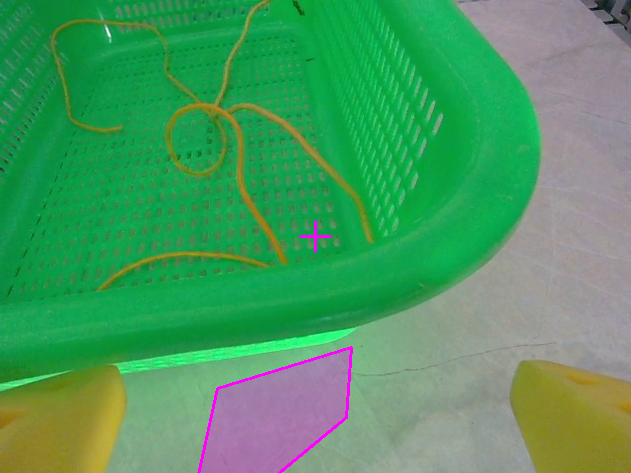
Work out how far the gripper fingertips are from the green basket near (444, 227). approximately 4.7 centimeters
